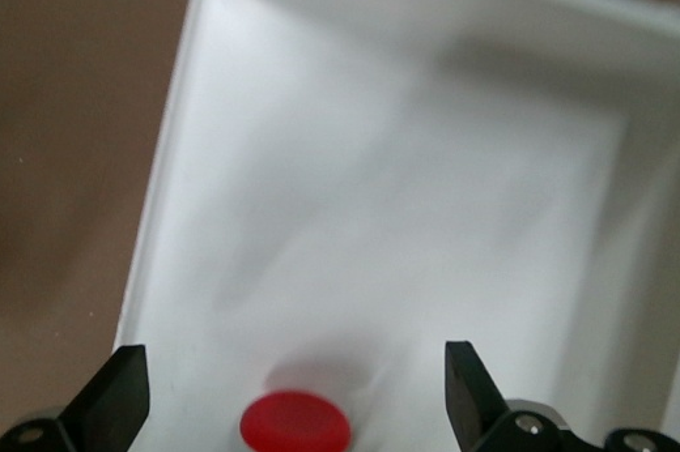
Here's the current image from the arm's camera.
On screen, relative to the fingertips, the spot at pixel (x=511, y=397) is lower.
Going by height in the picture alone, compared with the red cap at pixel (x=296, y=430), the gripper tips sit higher.
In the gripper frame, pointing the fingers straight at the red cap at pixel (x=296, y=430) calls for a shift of 3 mm to the left and 53 mm down.
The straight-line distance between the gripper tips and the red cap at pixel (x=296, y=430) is 65 mm.
